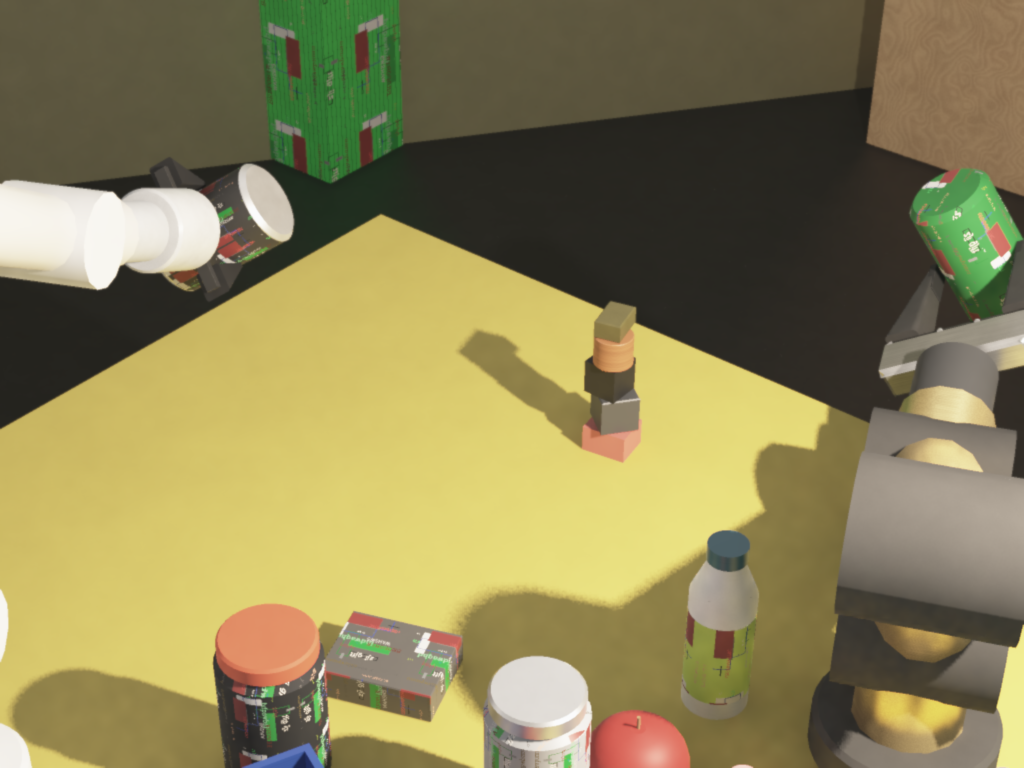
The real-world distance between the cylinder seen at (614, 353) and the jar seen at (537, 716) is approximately 0.45m.
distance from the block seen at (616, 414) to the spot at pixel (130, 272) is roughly 1.99m
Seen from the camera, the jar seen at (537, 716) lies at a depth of 1.16m.
